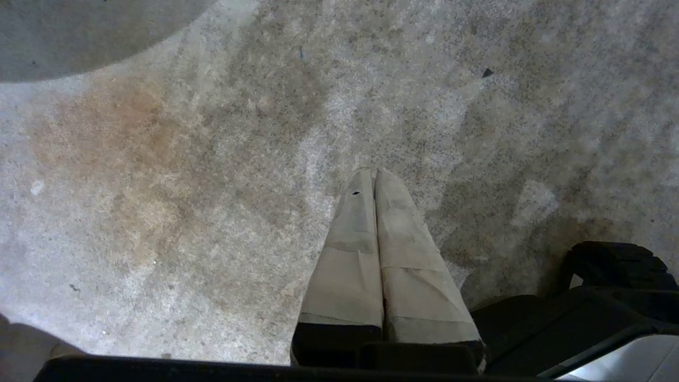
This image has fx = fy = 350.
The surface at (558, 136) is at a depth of 46.9 centimeters.
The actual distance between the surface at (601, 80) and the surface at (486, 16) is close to 17.5 centimeters.
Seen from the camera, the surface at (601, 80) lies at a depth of 44.9 centimeters.
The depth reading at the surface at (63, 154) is 51.4 centimeters.
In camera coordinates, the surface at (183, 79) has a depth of 47.8 centimeters.
